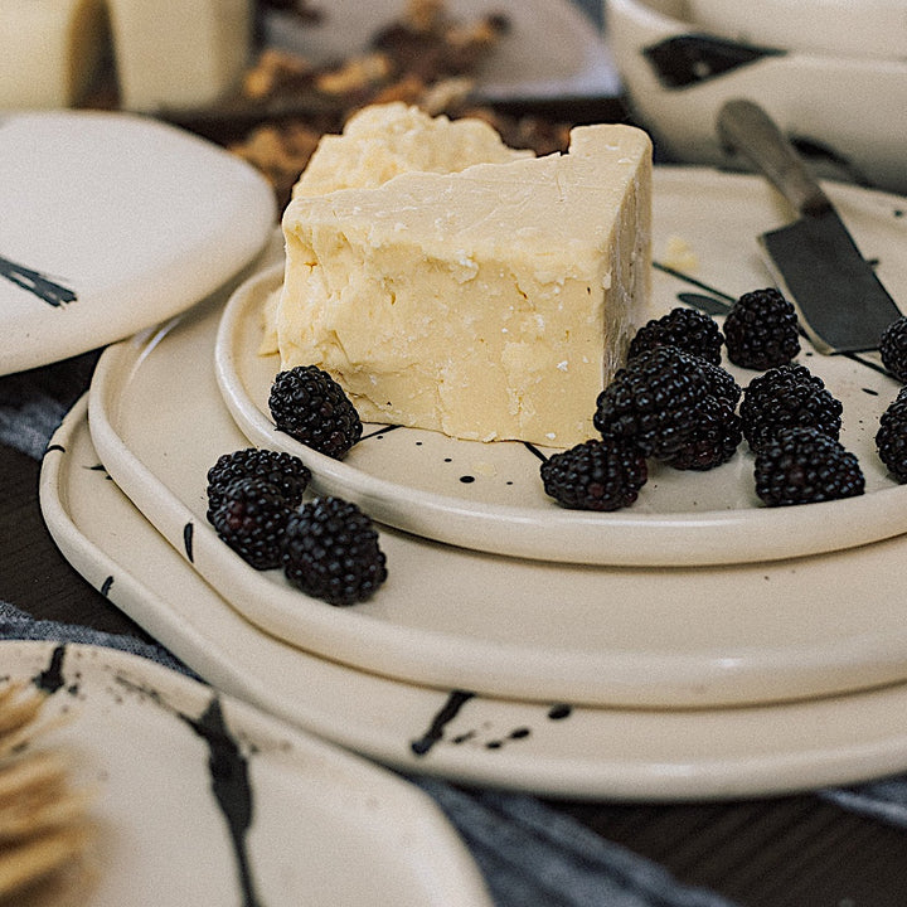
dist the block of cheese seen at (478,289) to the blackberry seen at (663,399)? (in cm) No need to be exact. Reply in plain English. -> My estimate is 5 cm.
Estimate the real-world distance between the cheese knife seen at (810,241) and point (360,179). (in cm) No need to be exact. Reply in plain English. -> My estimate is 12 cm.
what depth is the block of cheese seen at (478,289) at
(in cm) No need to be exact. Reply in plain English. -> 35 cm, roughly.
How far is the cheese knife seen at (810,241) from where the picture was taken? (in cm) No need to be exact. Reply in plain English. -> Approximately 43 cm.
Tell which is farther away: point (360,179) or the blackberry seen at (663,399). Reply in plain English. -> Point (360,179), it's more distant.
